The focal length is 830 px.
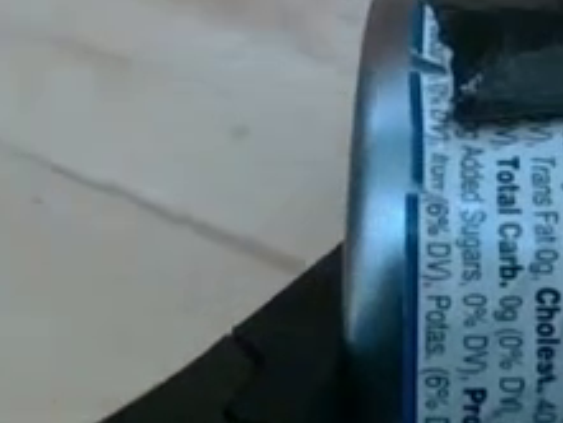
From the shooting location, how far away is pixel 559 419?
0.225 feet

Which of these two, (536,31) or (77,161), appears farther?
(77,161)

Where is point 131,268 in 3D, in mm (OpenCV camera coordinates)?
(-32, 12, 192)

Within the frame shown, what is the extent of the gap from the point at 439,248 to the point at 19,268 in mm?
140

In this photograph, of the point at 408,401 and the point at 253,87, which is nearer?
the point at 408,401

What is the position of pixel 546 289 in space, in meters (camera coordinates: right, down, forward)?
(0.023, 0.007, 0.069)

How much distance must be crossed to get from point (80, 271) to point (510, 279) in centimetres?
13.7

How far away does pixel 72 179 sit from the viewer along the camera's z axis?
0.193m

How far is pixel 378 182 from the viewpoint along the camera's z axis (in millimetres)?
75

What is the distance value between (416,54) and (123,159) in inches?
4.85

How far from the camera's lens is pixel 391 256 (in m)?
0.072

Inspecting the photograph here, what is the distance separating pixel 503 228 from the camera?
0.071 m

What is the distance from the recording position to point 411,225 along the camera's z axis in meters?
0.072

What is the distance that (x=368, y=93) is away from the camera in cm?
7.9

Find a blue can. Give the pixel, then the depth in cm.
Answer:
(541, 299), 6.9 cm

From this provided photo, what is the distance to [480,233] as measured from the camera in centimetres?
7.1

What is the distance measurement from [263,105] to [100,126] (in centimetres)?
3.6
